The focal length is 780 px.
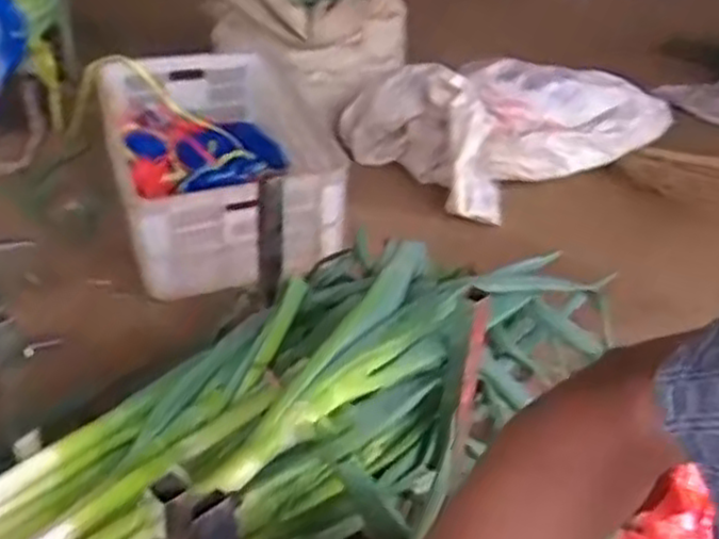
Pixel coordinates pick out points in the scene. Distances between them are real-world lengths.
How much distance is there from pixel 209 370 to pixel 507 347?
38.1cm

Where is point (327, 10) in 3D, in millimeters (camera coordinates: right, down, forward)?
(-78, -635, 1925)

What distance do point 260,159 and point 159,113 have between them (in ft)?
0.839

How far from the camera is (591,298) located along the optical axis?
97.3 centimetres

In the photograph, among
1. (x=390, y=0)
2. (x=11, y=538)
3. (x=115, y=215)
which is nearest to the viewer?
(x=11, y=538)

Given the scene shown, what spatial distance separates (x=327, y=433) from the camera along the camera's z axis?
28.94 inches

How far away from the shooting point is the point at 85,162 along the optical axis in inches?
73.09

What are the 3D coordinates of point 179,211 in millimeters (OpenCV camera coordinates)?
(-316, -102, 1391)

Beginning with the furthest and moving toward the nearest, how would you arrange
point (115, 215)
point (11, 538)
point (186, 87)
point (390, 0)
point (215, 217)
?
1. point (390, 0)
2. point (186, 87)
3. point (115, 215)
4. point (215, 217)
5. point (11, 538)

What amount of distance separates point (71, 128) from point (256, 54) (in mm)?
457

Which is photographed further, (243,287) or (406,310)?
(243,287)

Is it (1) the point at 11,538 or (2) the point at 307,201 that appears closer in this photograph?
(1) the point at 11,538

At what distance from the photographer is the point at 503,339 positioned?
3.218ft

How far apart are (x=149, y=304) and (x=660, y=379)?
128.8 centimetres

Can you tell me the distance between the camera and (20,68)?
174.2 centimetres

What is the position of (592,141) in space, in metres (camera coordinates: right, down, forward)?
(0.566, -0.311, 1.886)

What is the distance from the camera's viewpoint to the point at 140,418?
0.866 m

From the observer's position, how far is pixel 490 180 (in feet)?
5.947

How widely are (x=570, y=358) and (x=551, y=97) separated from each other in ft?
3.285

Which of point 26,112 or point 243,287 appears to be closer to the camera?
point 243,287

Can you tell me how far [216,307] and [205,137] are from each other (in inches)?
20.24

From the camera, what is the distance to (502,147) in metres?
1.815

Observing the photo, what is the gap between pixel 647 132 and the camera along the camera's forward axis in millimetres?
1965
